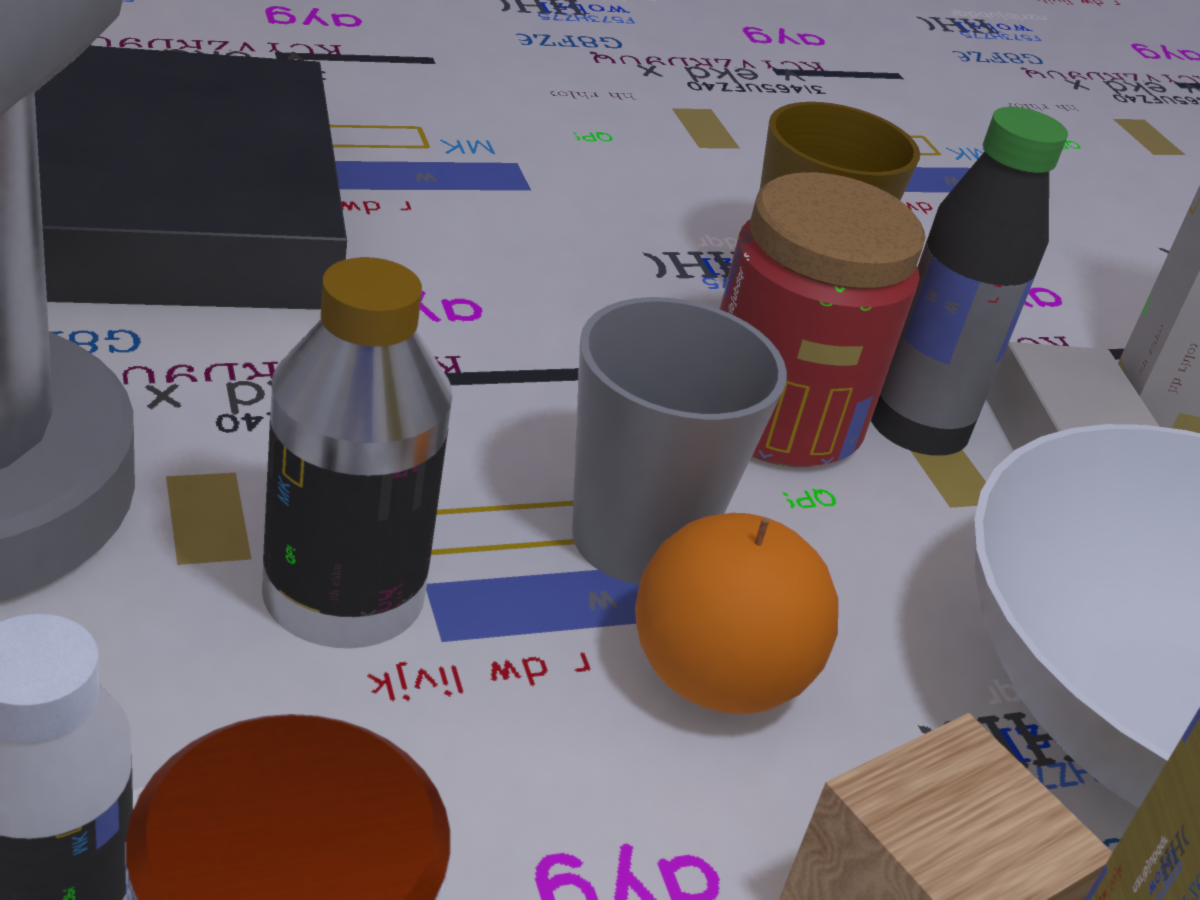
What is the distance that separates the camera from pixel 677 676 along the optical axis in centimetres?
50.2

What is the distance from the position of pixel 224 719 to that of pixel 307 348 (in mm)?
122

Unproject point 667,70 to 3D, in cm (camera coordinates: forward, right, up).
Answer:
(94.9, 4.2, 23.5)

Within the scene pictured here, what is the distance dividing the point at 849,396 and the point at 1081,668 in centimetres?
13.9

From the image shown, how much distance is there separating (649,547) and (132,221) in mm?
264

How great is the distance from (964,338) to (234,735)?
0.396 metres

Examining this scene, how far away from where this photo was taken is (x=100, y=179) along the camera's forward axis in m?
0.662

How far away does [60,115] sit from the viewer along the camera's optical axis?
70.0 cm

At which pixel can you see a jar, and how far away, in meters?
(825, 305), 0.590 meters

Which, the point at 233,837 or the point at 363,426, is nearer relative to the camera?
the point at 233,837

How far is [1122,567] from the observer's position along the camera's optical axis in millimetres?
602

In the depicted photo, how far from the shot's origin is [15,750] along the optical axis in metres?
0.364

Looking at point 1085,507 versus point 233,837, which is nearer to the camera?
point 233,837

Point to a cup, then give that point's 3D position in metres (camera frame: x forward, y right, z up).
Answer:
(656, 447), at (0.522, 0.019, 0.001)

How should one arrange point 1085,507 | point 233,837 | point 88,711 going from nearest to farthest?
point 233,837, point 88,711, point 1085,507

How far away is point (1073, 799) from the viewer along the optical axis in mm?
524

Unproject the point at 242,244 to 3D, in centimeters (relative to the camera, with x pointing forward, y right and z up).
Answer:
(64.9, -15.2, 8.7)

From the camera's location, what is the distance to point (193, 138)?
0.704 metres

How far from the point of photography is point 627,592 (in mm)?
567
